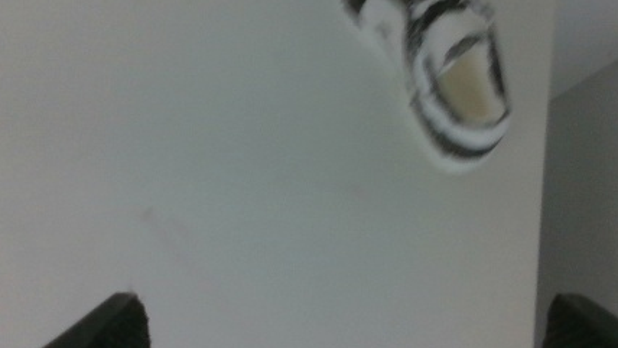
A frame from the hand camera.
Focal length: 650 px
Between the shoe seen at x=420, y=33 and pixel x=565, y=59, how far is it, in centimeters? Digits only.
31.2

Please report the distance between the lens and the shoe seen at x=420, y=33. (Unit: centimeters) Digits only.
34.3

depth from camera for pixel x=237, y=155
(Unit: centimeters) Digits only.
38.7

